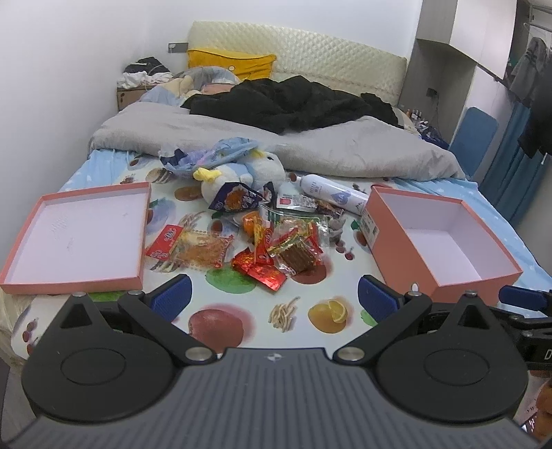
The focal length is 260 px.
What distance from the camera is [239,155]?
1.975 ft

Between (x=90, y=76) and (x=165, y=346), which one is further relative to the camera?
(x=90, y=76)

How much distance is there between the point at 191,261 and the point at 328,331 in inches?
10.79

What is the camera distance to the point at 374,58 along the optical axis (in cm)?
173.4

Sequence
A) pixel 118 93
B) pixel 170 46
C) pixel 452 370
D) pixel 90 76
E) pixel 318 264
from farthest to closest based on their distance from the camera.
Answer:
pixel 170 46
pixel 118 93
pixel 90 76
pixel 318 264
pixel 452 370

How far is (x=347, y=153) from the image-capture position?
0.823 metres

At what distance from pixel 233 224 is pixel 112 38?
164.8cm

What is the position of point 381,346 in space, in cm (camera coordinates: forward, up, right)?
(6.1, -3.6, 3.0)

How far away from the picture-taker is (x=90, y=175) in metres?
0.627

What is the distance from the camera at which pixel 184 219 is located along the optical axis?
0.555 m

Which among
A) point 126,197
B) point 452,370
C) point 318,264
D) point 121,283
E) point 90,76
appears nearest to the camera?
point 452,370

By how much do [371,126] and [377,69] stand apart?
1.240 m

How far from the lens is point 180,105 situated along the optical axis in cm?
111.7

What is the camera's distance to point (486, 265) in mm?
506

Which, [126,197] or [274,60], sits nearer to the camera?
[126,197]

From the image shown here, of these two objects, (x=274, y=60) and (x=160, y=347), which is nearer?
(x=160, y=347)

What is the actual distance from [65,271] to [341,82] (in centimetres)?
213.2

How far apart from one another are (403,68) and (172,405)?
8.132 ft

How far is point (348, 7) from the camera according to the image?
1.517m

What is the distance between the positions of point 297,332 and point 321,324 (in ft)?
0.146

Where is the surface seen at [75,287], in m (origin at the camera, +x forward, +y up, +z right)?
(0.329, -0.122, -0.341)

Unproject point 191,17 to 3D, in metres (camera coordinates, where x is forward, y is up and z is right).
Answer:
(1.532, 1.590, -0.672)

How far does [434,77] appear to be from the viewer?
1.798 metres
